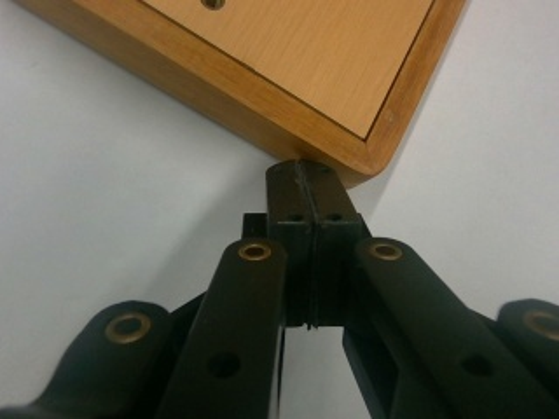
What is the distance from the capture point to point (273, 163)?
108 mm

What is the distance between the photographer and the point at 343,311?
85 millimetres

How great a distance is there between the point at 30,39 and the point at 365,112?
0.094m

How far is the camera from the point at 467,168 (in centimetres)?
13.0

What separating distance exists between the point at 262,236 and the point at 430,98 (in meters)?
0.084

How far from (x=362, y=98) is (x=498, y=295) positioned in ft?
0.256

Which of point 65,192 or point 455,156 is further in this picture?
point 455,156

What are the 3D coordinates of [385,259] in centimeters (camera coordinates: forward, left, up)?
(7.4, -2.1, -1.0)

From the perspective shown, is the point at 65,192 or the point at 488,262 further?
the point at 488,262

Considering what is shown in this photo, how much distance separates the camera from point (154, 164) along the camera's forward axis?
104mm

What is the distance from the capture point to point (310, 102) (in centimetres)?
10.3

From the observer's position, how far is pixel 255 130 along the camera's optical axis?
0.347 ft

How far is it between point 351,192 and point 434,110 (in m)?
0.044

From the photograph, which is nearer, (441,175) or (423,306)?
(423,306)

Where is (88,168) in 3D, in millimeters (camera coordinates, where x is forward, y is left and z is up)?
(100, 51, 11)

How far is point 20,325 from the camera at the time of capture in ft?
0.292

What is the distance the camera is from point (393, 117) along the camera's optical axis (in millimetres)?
110

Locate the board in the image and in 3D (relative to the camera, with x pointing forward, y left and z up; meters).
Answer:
[287,79], at (0.102, -0.002, 0.035)
